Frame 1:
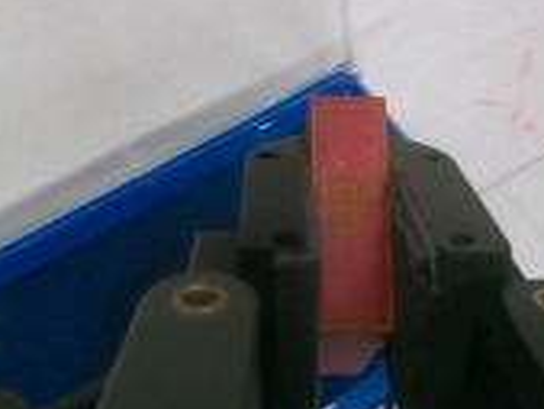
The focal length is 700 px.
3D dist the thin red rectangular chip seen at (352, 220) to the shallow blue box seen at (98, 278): 8.8 cm
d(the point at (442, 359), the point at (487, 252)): 1.5 cm
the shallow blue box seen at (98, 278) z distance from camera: 17.2 cm
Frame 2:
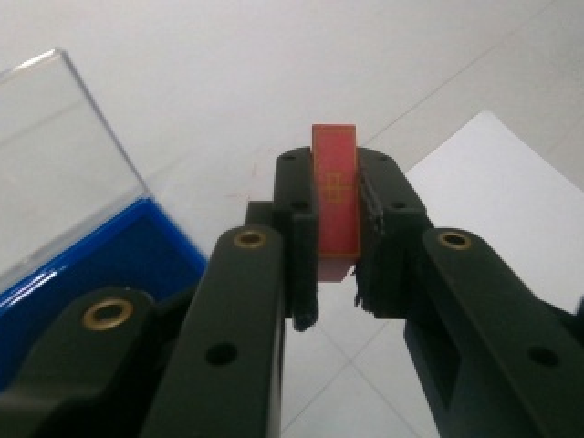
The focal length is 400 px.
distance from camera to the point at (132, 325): 6.1 cm
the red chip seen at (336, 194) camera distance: 10.5 cm
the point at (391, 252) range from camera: 8.5 cm
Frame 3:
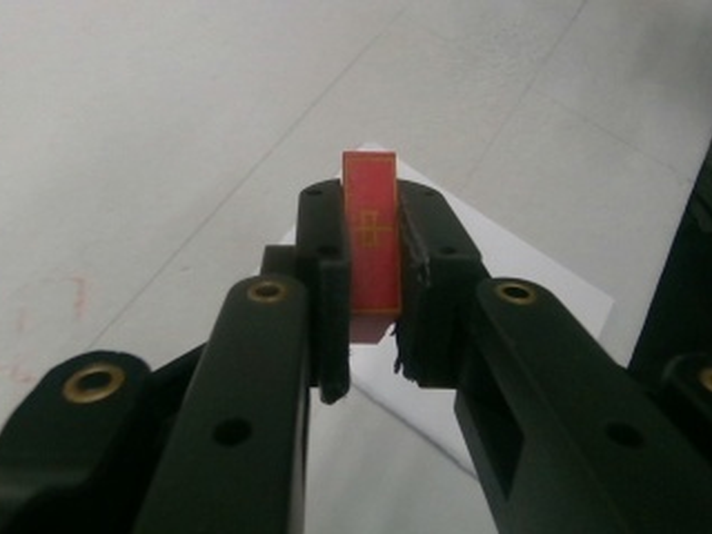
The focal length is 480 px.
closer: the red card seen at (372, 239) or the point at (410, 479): The red card seen at (372, 239)
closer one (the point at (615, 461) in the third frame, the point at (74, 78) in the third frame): The point at (615, 461) in the third frame
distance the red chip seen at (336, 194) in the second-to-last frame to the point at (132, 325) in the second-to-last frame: 6.1 cm
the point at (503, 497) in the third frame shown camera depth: 7.2 cm
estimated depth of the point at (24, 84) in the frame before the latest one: 26.7 cm
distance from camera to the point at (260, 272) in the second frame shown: 7.0 cm
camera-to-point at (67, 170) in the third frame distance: 22.5 cm
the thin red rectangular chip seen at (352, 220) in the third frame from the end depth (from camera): 10.5 cm
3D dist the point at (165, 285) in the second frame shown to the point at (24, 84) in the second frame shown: 18.0 cm
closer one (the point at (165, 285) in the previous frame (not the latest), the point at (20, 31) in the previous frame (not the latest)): The point at (165, 285) in the previous frame (not the latest)
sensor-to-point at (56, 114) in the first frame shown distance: 21.0 cm
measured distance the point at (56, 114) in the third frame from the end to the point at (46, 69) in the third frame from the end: 1.7 cm
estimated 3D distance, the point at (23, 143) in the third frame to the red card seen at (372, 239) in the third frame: 21.4 cm
